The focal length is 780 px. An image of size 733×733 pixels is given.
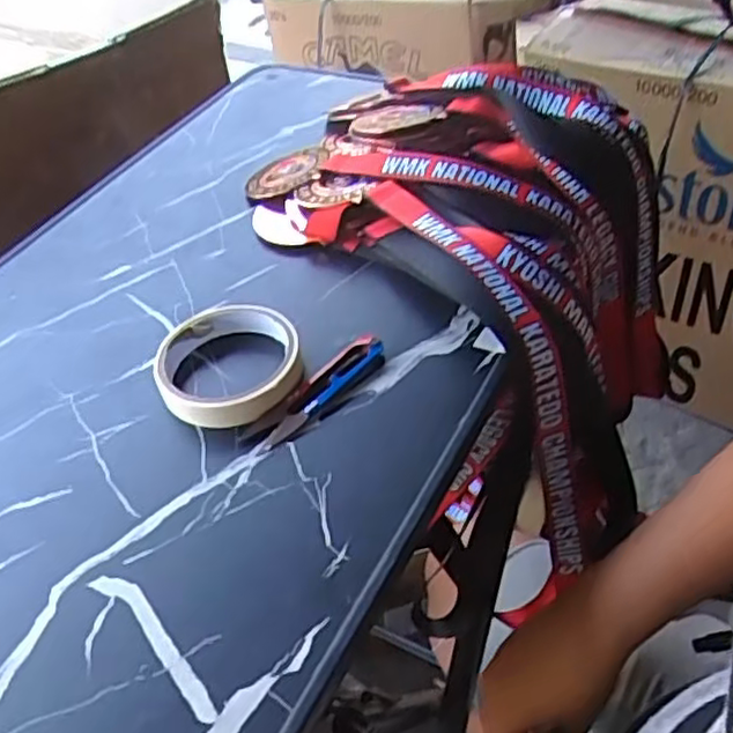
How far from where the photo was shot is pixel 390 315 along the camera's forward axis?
1.634ft

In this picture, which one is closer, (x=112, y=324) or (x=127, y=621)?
(x=127, y=621)

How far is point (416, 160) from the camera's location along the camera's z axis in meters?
0.553

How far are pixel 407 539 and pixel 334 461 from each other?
0.065 meters

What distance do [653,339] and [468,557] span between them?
256mm

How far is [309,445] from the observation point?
1.419ft

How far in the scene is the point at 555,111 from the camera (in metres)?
0.584

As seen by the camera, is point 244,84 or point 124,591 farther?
point 244,84

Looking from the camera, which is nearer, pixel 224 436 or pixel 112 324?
pixel 224 436

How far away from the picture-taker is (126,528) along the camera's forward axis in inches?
15.93

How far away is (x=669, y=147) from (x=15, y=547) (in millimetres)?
958

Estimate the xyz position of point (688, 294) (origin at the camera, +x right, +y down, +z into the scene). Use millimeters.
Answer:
(493, -111, 1187)

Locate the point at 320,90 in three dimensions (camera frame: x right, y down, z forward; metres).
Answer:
(-0.044, -0.265, 0.744)

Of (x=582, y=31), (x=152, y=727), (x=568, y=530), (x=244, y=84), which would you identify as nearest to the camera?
(x=152, y=727)

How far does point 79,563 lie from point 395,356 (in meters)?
0.211

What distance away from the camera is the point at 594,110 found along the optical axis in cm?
57.6

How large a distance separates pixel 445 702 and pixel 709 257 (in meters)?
0.789

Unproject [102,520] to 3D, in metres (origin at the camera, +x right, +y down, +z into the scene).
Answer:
(-0.140, 0.082, 0.411)

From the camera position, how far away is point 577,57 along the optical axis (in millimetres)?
1070

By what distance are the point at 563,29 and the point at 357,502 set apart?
3.044ft

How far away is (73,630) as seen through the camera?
0.370 m

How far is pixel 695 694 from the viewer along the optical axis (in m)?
0.390

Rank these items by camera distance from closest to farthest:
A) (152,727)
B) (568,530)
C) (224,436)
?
(152,727) < (224,436) < (568,530)
